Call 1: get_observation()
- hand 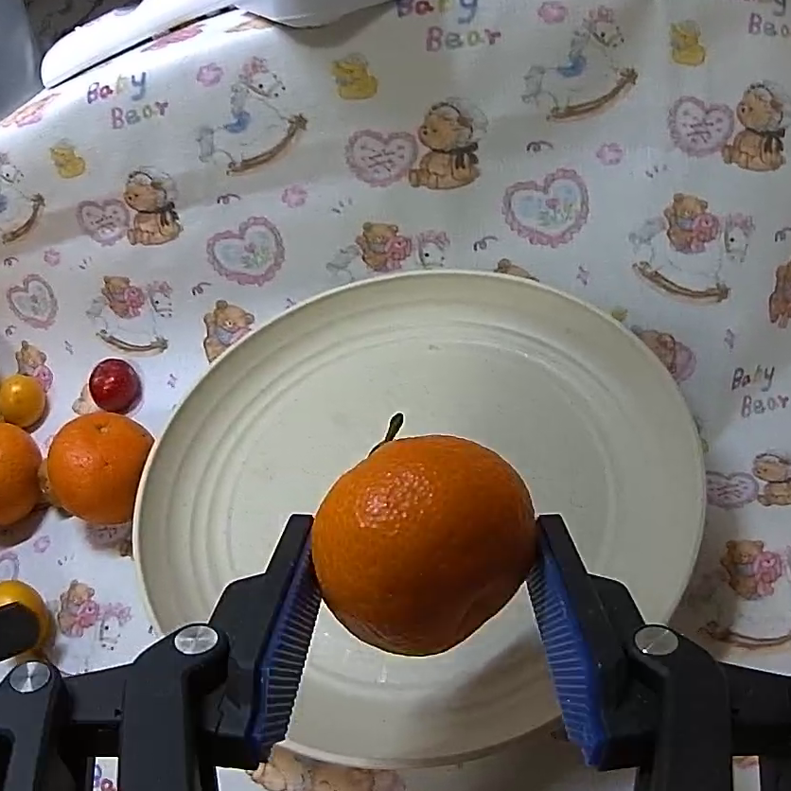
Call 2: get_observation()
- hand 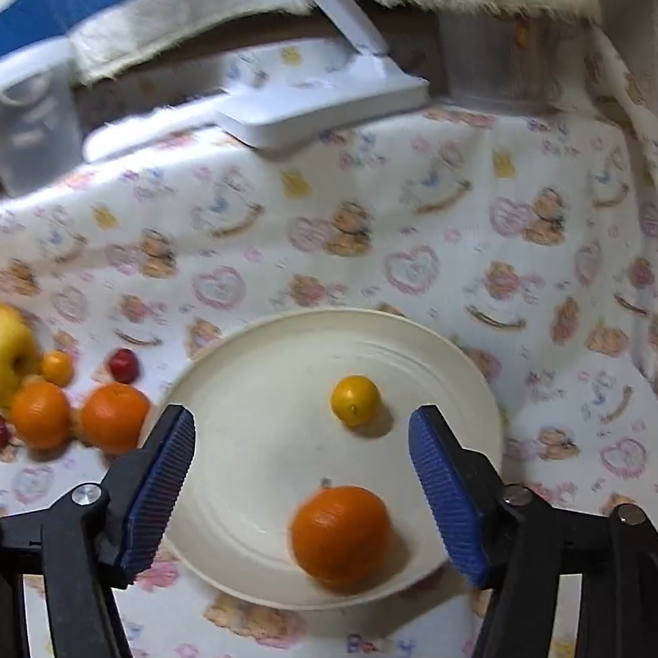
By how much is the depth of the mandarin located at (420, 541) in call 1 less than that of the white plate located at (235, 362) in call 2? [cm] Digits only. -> 18.4
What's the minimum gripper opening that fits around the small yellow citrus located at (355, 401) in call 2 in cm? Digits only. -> 2.9
